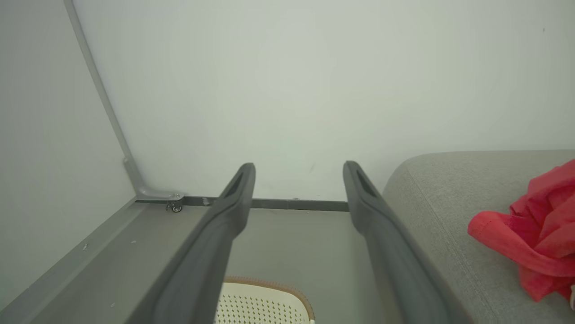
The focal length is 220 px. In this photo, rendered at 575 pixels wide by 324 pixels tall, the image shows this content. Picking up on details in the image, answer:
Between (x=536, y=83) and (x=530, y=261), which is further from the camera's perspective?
(x=536, y=83)

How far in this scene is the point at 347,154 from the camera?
0.810m

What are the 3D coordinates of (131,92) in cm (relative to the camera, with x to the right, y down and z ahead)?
(-60.1, -32.9, 85.1)

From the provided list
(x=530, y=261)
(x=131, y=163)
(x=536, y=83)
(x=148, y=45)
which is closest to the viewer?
(x=530, y=261)

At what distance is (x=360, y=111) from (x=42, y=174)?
3.413 ft

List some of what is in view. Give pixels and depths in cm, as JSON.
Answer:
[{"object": "clothing", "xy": [534, 229], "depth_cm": 26.0}, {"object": "seat", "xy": [449, 202], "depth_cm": 39.0}]

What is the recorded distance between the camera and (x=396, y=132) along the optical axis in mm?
740

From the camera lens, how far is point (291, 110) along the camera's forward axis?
769 millimetres

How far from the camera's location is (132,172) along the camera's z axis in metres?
1.012

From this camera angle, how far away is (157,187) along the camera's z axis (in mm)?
1076

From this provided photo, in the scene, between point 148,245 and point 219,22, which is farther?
point 148,245

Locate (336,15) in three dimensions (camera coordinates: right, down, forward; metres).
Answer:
(0.134, -0.440, 0.601)

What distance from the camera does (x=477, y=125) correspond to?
0.680m

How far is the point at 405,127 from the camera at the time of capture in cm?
72.7

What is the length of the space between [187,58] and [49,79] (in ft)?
1.515

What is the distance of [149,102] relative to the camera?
33.66 inches

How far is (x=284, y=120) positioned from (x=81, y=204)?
807mm

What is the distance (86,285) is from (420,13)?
4.299 feet
